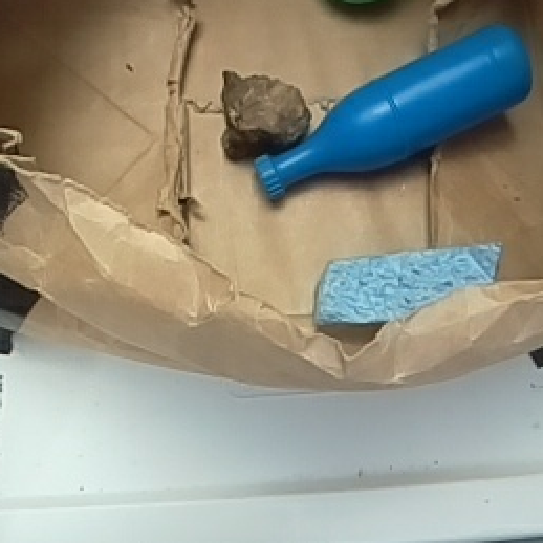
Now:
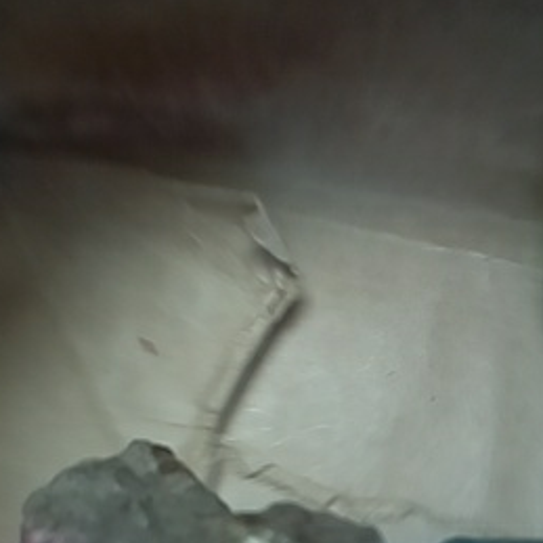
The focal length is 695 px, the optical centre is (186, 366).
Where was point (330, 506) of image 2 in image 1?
[246, 113]
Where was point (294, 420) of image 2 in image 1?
[215, 81]
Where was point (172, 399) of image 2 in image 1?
[153, 86]
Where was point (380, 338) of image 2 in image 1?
[243, 31]
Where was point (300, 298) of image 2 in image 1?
[198, 22]
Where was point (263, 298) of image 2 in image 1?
[182, 23]
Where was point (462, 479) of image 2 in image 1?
[301, 81]
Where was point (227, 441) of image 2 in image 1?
[186, 98]
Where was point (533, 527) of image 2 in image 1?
[340, 92]
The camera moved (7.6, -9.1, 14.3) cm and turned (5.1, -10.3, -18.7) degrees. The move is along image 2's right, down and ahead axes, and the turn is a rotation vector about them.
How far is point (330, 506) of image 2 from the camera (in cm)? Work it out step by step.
Match in image 1: (246, 113)
Lens distortion: small
Without the rotation = (246, 113) rotated by (-5.1, 10.3, 18.7) degrees = (440, 224)
Disparity in y = 224 − 506 = -282 px
Pixels from centre = 224 − 366 = -142 px
Depth = (focal length × move down − pixels from centre × move ahead) ÷ disparity = (695 × (-9.1) − (-142) × 14.3) ÷ (-282) = (-6324.5 − (-2030.6)) ÷ (-282) = -4293.9 ÷ (-282) = 15.2 cm
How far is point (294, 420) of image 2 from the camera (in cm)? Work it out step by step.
Match in image 1: (215, 81)
Lens distortion: small
Without the rotation = (215, 81) rotated by (-5.1, 10.3, 18.7) degrees = (419, 186)
Disparity in y = 186 − 420 = -234 px
Pixels from centre = 186 − 366 = -180 px
Depth = (focal length × move down − pixels from centre × move ahead) ÷ disparity = (695 × (-9.1) − (-180) × 14.3) ÷ (-234) = (-6324.5 − (-2574)) ÷ (-234) = -3750.5 ÷ (-234) = 16.0 cm
